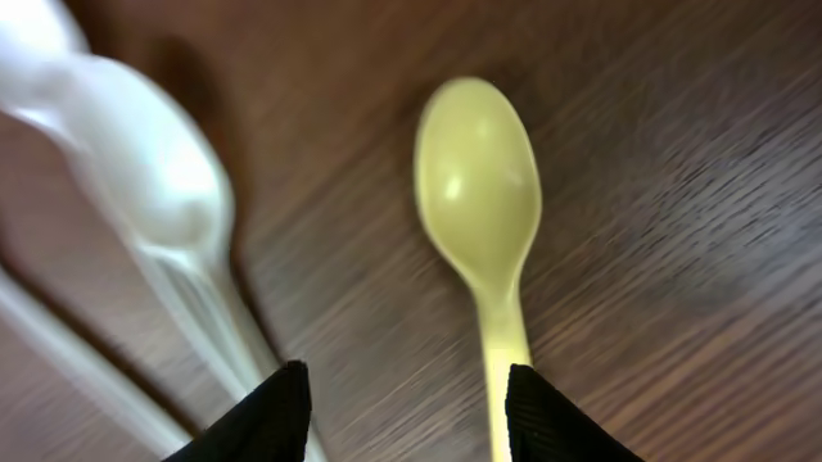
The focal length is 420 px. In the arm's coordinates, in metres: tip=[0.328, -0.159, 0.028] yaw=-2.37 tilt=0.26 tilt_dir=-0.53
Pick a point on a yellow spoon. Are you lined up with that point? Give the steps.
Yellow spoon: at (475, 168)
Spot straight below the gripper: (416, 317)
Offset right in the image ≈ 0.016 m
Offset up in the image ≈ 0.047 m
Image right, in the arm's axes = (cos(yaw), sin(yaw)) = (cos(-2.37), sin(-2.37)) = (-0.717, -0.697)
Image up, in the arm's axes = (-sin(yaw), cos(yaw)) = (0.697, -0.717)
Move = offset right * image right + offset up * image up = 0.016 * (-0.717, -0.697) + 0.047 * (0.697, -0.717) = (0.021, -0.045) m
New position = tip + move = (0.328, -0.159) + (0.021, -0.045) = (0.349, -0.204) m
Length of the move = sqrt(0.021^2 + (-0.045)^2) = 0.050 m
Lined up (within 0.02 m)? 0.050 >= 0.02, so no
